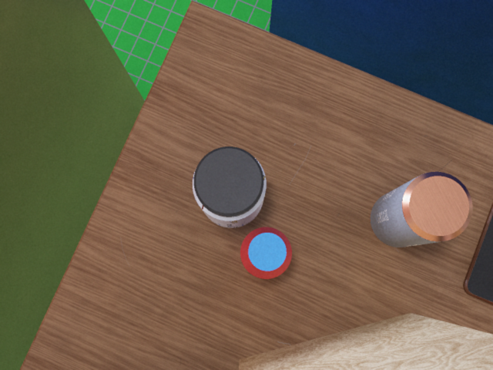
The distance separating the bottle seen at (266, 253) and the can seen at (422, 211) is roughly 12.4 centimeters.
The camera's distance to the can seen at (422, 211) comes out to 47.7 centimeters.
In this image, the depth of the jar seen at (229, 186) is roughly 50.1 centimeters.
